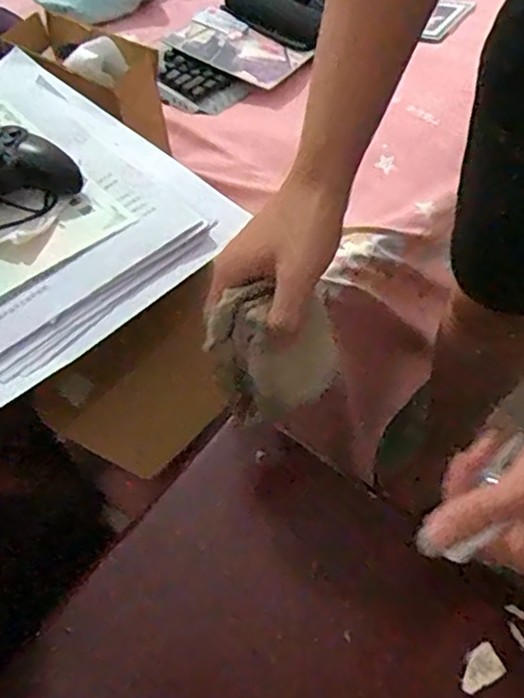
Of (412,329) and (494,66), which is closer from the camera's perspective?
(494,66)

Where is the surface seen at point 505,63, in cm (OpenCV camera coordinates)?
(22.6, -26.5, 58.5)

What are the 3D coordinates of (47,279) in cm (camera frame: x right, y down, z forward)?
(-17.2, -5.6, 52.0)

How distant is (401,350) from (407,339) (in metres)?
0.018

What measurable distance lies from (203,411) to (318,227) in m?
0.236

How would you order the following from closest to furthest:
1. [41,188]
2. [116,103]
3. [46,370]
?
[46,370]
[41,188]
[116,103]

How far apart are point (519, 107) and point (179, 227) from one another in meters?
0.344

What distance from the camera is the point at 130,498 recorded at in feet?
1.869

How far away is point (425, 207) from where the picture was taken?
832mm

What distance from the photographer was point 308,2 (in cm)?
101.5

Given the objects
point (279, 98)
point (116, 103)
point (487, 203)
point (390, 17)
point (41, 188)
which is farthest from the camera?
point (279, 98)

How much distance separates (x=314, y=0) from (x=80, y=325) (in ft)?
2.551

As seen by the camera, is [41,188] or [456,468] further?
[41,188]

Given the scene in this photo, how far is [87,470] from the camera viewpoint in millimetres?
556

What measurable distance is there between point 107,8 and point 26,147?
670 mm

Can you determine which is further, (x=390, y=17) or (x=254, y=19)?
(x=254, y=19)

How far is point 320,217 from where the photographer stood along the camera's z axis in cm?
42.6

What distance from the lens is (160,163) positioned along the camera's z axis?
0.595 m

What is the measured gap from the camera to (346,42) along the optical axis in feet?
1.338

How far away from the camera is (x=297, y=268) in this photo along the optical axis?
0.426 meters

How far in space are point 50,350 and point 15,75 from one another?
378 mm

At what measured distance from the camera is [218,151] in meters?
0.891

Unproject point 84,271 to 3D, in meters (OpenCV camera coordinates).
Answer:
(-0.145, -0.064, 0.528)
